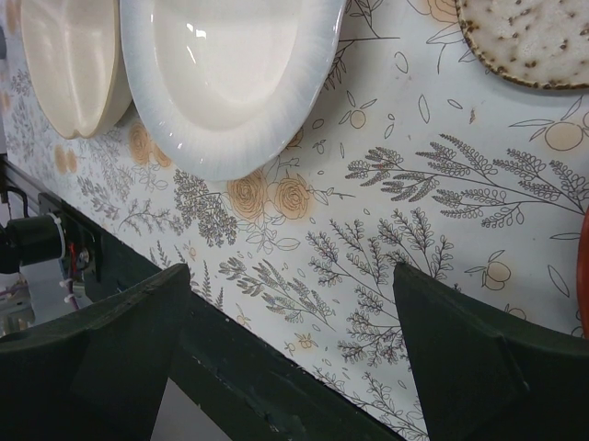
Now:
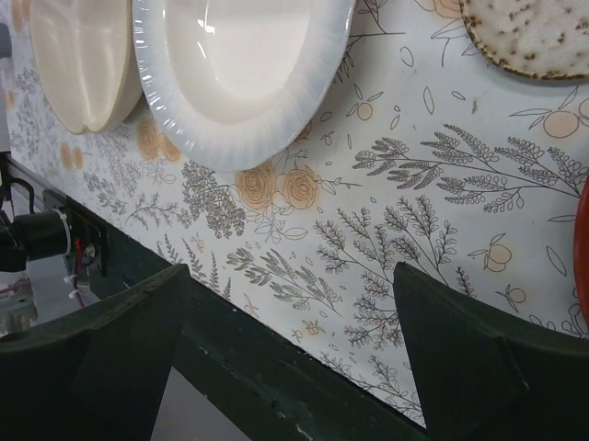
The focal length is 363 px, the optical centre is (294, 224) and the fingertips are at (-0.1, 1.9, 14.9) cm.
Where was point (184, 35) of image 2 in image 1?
[173, 39]
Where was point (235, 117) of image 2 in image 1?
[224, 123]
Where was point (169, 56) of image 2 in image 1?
[158, 60]
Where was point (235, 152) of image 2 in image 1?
[223, 160]
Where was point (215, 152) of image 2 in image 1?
[204, 159]
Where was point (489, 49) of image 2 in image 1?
[487, 55]
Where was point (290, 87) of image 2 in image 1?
[279, 94]
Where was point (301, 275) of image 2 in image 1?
[293, 286]
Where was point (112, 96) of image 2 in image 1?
[102, 100]
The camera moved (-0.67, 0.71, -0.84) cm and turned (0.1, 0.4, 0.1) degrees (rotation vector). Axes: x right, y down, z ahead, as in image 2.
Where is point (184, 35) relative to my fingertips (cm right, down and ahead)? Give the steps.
Match in image 1: (173, 39)
Lens distortion: small
Corrected for the turn = (173, 39) rotated by (-0.1, -0.4, -0.1) degrees = (170, 40)
Disparity in x = 170 − 184 = -14 px
Pixels from centre = 170 − 294 = -124 px
Depth = (focal length × move right − pixels from centre × move ahead) / disparity = (363 × (-0.67) − (-124) × (-0.84)) / (-14) = (-243.21 − 104.16) / (-14) = -347.37 / (-14) = 24.8 cm
Right of the camera ≈ -7.6 cm
Down from the camera ≈ -13.1 cm
From the fingertips = (right, down, depth) − fingertips = (-7.6, -13.1, 24.8) − (-0.1, 1.9, 14.9) = (-7.5, -15.0, 9.9) cm
Would the fingertips close on that exact spot? no
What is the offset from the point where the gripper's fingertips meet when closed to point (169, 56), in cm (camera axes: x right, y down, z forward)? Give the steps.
Match in image 1: (158, 60)
Lens distortion: small
Corrected for the turn = (158, 60) rotated by (-0.1, -0.4, -0.1) degrees = (155, 61)
Disparity in x = 155 − 169 = -14 px
Pixels from centre = 155 − 294 = -139 px
Depth = (focal length × move right − pixels from centre × move ahead) / disparity = (363 × (-0.67) − (-139) × (-0.84)) / (-14) = (-243.21 − 116.76) / (-14) = -359.97 / (-14) = 25.7 cm
Right of the camera ≈ -9.0 cm
Down from the camera ≈ -12.1 cm
From the fingertips = (right, down, depth) − fingertips = (-9.0, -12.1, 25.7) − (-0.1, 1.9, 14.9) = (-8.9, -14.0, 10.8) cm
Would the fingertips close on that exact spot? no
